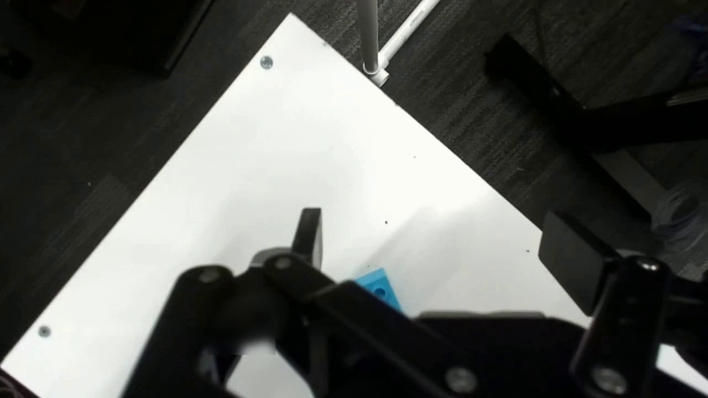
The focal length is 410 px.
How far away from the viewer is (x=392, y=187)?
266 millimetres

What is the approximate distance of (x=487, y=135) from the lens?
110.7 centimetres

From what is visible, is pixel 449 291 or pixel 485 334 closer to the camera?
pixel 485 334

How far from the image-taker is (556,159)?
3.606 feet

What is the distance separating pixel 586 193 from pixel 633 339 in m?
1.170

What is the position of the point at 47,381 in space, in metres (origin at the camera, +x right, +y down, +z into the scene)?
(-0.203, 0.120, 0.269)

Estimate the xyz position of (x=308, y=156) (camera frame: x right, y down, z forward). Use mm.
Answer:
(-30, -29, 267)

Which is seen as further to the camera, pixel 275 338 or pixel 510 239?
pixel 510 239

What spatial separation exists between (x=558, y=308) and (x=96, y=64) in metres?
1.285

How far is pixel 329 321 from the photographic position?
8.8 centimetres

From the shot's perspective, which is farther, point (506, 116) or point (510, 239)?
point (506, 116)

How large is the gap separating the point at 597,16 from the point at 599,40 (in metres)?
0.065

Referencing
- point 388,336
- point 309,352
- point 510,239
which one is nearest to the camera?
point 388,336

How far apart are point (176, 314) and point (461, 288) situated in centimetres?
20.8

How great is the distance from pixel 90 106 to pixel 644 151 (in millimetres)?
1505

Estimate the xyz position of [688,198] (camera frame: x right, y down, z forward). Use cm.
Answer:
(86.4, -0.4, 105.3)

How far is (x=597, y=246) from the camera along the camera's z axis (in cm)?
12.7

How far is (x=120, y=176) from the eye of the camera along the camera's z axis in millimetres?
1130

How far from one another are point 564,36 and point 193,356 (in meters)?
1.279

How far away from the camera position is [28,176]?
1.138m

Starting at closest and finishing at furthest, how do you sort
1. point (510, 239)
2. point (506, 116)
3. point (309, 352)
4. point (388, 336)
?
point (388, 336), point (309, 352), point (510, 239), point (506, 116)

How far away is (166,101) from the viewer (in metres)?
1.123

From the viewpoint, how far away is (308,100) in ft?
0.881
